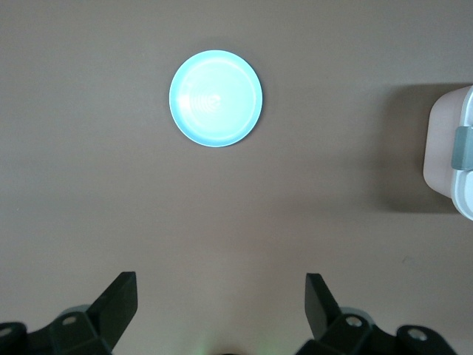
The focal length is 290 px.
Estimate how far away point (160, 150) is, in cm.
61.0
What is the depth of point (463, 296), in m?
0.62
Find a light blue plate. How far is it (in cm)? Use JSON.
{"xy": [216, 99], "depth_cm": 57.6}
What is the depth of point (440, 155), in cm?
50.1
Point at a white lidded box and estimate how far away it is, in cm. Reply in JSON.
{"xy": [452, 148], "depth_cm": 46.0}
